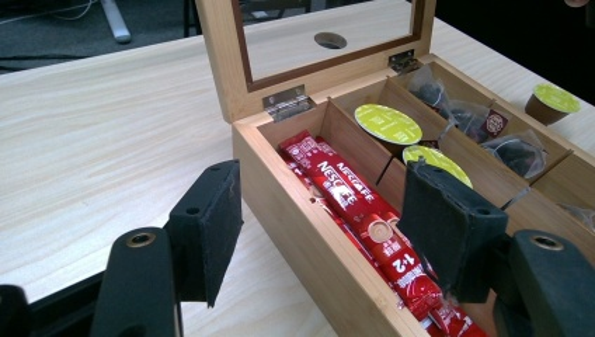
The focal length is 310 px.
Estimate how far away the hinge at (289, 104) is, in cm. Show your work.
Physical span ≈ 1.9 cm
Opposite edges: (285, 92), (293, 116)
Span in the image = sqrt((293 - 285)^2 + (116 - 92)^2) = 25 px
Distance = focal length * physical span / span in the image = 310 * 1.9 / 25 = 23.6 cm
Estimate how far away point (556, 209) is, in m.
0.200
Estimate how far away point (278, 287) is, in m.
0.216
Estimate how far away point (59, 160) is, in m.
0.258
